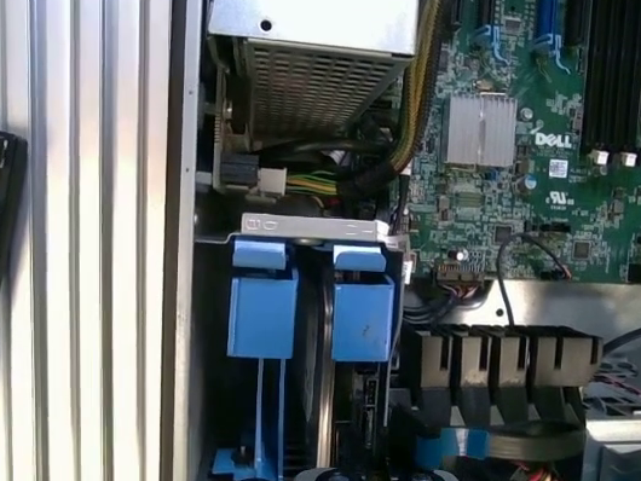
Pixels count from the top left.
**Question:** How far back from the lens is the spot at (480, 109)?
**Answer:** It's roughly 0.289 metres from the lens.

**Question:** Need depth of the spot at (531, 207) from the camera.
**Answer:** 0.303 metres.

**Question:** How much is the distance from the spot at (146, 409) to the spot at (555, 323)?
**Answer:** Around 0.280 metres.

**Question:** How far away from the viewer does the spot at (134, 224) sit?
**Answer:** About 0.297 metres from the camera.

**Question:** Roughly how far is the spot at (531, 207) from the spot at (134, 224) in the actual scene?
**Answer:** The distance is about 0.251 metres.

